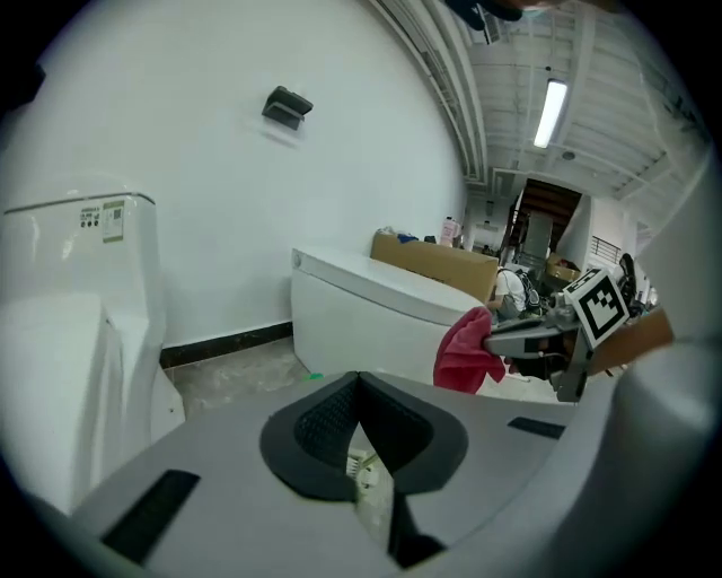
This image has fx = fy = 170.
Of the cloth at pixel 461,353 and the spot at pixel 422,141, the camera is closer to the cloth at pixel 461,353.
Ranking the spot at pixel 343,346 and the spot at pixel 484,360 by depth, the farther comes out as the spot at pixel 343,346.
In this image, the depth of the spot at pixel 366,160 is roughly thirty-five inches.
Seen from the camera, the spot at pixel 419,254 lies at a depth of thirty-nine inches.
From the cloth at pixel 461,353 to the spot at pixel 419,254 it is thirty-four inches.
